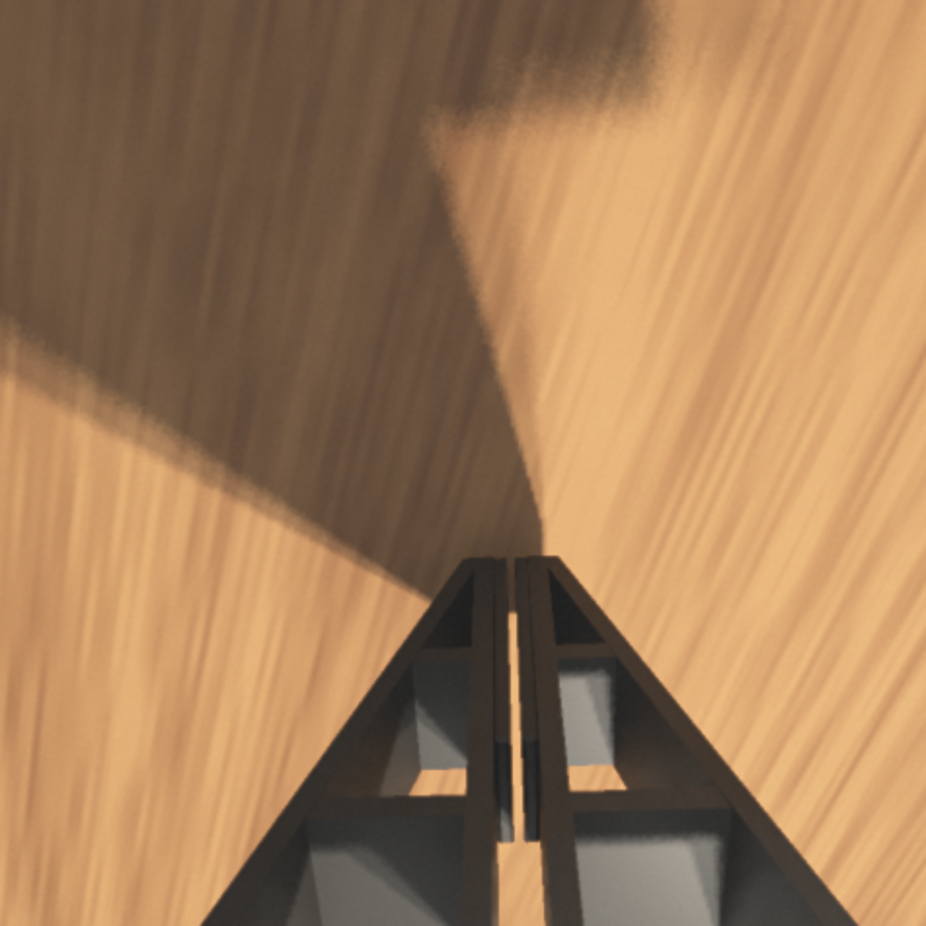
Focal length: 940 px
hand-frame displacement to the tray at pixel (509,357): 0.0 centimeters to the left, 3.0 centimeters up, 0.3 centimeters forward.
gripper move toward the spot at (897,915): 6.1 centimeters to the right, 6.3 centimeters down, 0.6 centimeters forward.
